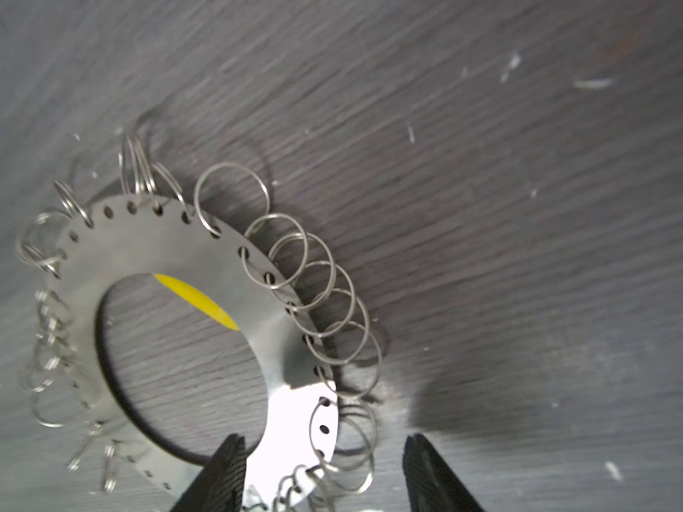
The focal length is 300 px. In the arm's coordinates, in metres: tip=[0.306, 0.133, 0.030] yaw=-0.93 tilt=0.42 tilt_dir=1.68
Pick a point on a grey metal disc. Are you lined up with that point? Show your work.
Grey metal disc: at (142, 242)
Going straight down, the gripper lands at: (341, 412)
Offset right in the picture: about -0.082 m
Offset up in the picture: about 0.054 m
Picture right, in the arm's axes = (cos(yaw), sin(yaw)) = (cos(-0.93), sin(-0.93)) = (0.598, -0.802)
Picture up, in the arm's axes = (-sin(yaw), cos(yaw)) = (0.802, 0.598)
Move = offset right * picture right + offset up * picture up = -0.082 * (0.598, -0.802) + 0.054 * (0.802, 0.598) = (-0.006, 0.098) m
New position = tip + move = (0.306, 0.133) + (-0.006, 0.098) = (0.300, 0.231) m
Length of the move = sqrt((-0.006)^2 + 0.098^2) = 0.098 m
Lined up (within 0.02 m)? 0.098 >= 0.02, so no
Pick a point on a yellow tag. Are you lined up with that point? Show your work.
Yellow tag: at (184, 290)
Going straight down, the gripper lands at: (341, 412)
Offset right in the picture: about -0.065 m
Offset up in the picture: about 0.037 m
Picture right, in the arm's axes = (cos(yaw), sin(yaw)) = (cos(-0.93), sin(-0.93)) = (0.598, -0.802)
Picture up, in the arm's axes = (-sin(yaw), cos(yaw)) = (0.802, 0.598)
Move = offset right * picture right + offset up * picture up = -0.065 * (0.598, -0.802) + 0.037 * (0.802, 0.598) = (-0.009, 0.074) m
New position = tip + move = (0.306, 0.133) + (-0.009, 0.074) = (0.297, 0.207) m
Length of the move = sqrt((-0.009)^2 + 0.074^2) = 0.075 m
Lined up (within 0.02 m)? 0.075 >= 0.02, so no
